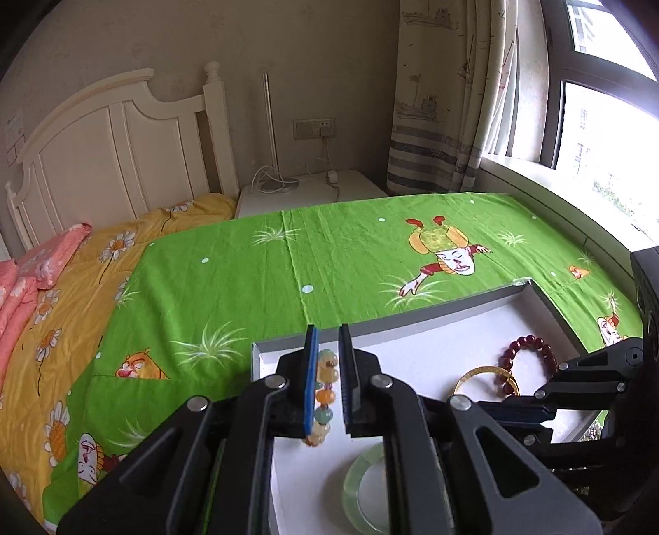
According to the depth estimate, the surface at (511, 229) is 36.7 centimeters from the camera.
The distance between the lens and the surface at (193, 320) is 24.2 centimeters.
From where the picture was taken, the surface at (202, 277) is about 29.8 centimeters away.
